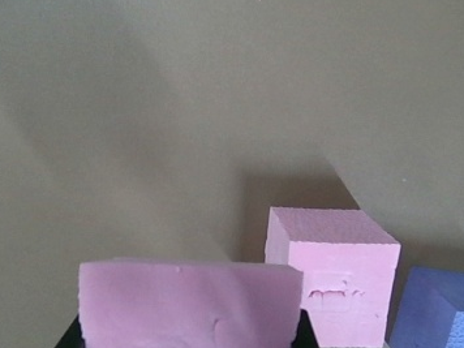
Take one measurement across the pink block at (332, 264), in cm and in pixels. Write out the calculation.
Physical span ≈ 8.0 cm
Edge pixels: (330, 347), (334, 210)
Apparent span = √((334 - 330)² + (347 - 210)²) = 137 px
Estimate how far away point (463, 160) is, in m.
0.324
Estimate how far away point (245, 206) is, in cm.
31.9
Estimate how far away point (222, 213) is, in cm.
31.9
